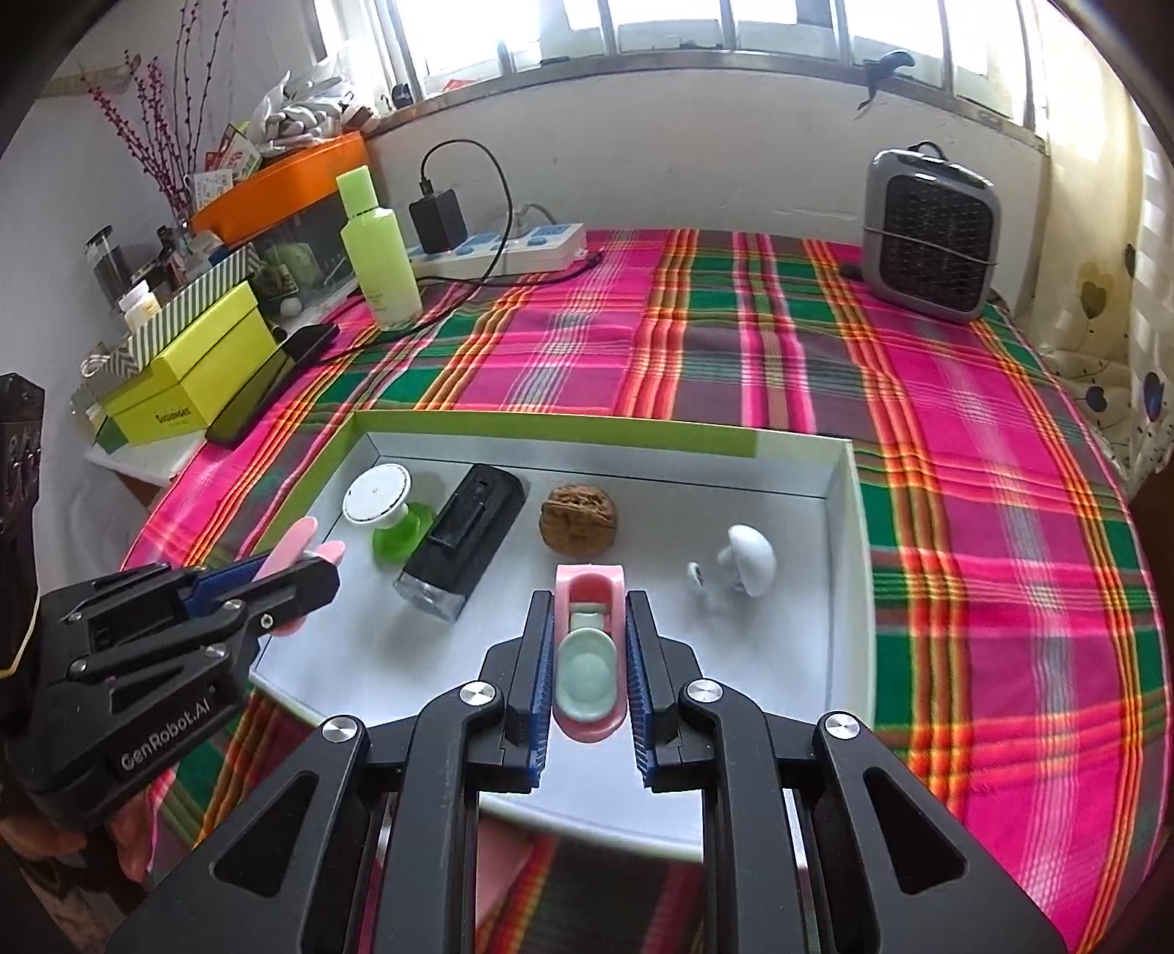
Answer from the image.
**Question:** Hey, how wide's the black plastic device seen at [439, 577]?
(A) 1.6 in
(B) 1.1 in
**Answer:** (B) 1.1 in

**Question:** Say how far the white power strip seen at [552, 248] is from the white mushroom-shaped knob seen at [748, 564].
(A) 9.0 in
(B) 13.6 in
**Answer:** (B) 13.6 in

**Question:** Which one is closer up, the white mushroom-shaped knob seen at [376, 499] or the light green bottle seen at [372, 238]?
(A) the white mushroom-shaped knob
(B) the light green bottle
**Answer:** (A) the white mushroom-shaped knob

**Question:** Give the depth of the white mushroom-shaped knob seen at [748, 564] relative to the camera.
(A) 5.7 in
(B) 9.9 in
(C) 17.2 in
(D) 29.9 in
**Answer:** (A) 5.7 in

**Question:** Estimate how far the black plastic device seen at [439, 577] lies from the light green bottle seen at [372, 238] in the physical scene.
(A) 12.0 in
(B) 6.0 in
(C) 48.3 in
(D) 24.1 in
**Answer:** (A) 12.0 in

